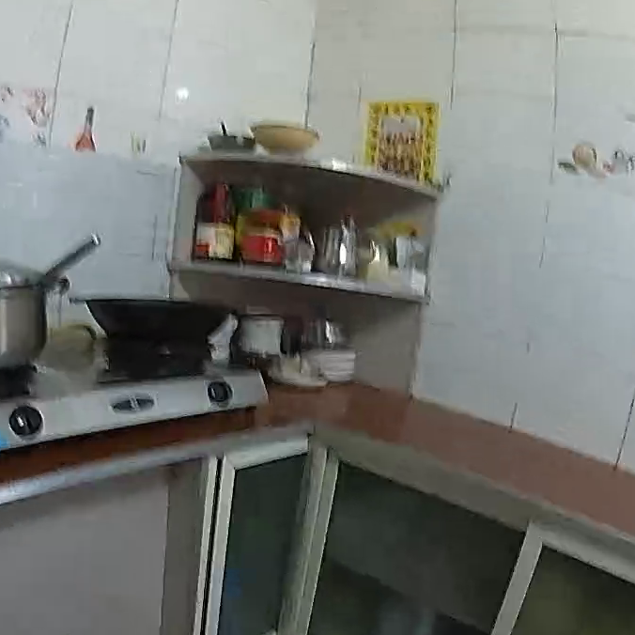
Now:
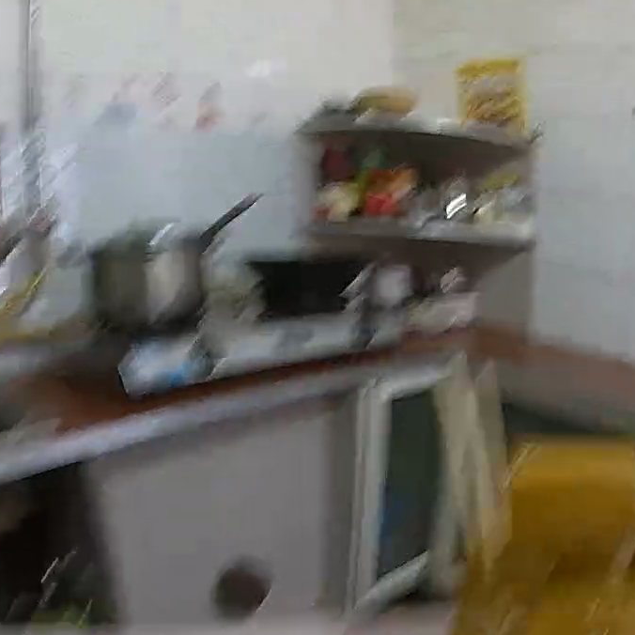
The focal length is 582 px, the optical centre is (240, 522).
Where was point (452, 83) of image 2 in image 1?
[362, 119]
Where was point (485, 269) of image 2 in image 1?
[369, 325]
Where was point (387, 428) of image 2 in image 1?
[232, 503]
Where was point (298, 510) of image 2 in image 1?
[133, 587]
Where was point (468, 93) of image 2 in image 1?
[377, 132]
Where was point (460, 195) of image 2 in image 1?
[350, 244]
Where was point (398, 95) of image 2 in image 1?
[295, 132]
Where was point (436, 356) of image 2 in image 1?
[299, 422]
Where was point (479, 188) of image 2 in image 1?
[372, 237]
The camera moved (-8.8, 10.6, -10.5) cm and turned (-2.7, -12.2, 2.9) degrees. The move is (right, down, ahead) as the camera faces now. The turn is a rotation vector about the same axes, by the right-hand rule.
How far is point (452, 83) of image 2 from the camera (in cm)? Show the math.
Match in image 1: (362, 119)
Lens distortion: too large to triangulate
Depth ≈ 146.0 cm
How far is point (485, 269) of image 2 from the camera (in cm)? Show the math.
Match in image 1: (369, 325)
Lens distortion: too large to triangulate
Depth ≈ 167.0 cm
